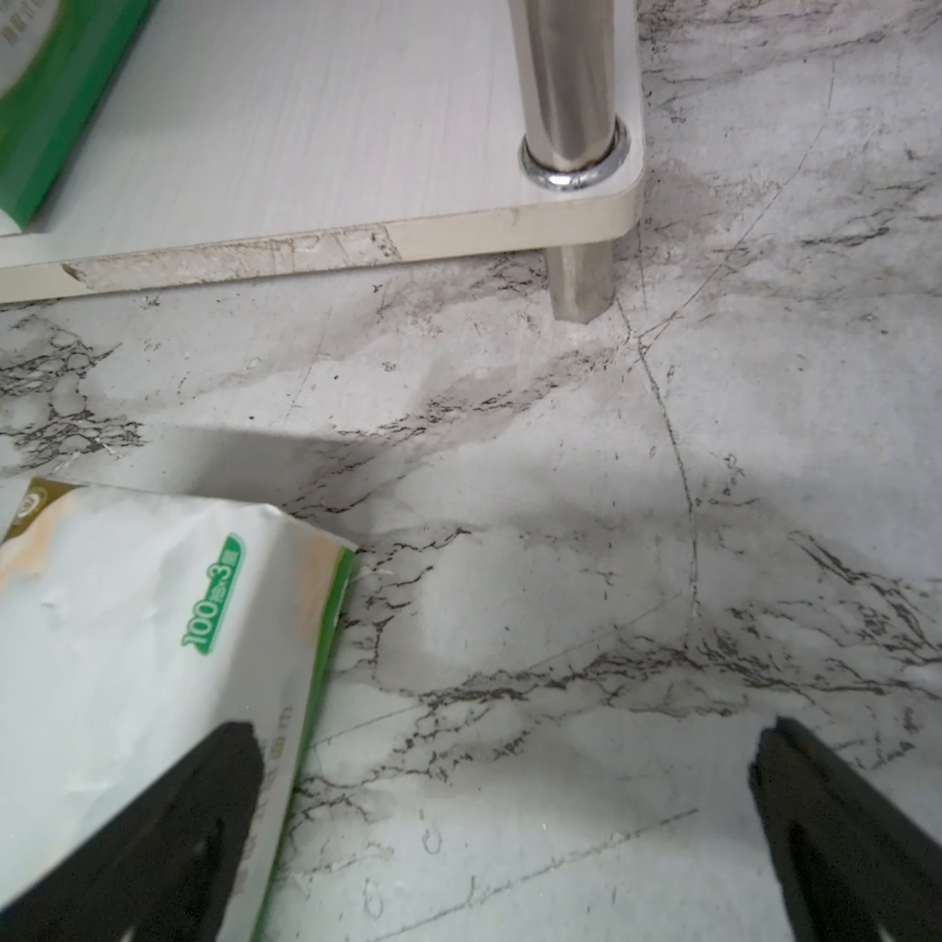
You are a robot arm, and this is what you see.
In the camera picture, the jaws need to travel toward the metal leg at <560, 93> by going up.
Moving straight along its axis, the tool tip reaches the level of the metal leg at <560, 93> after 0.092 m.
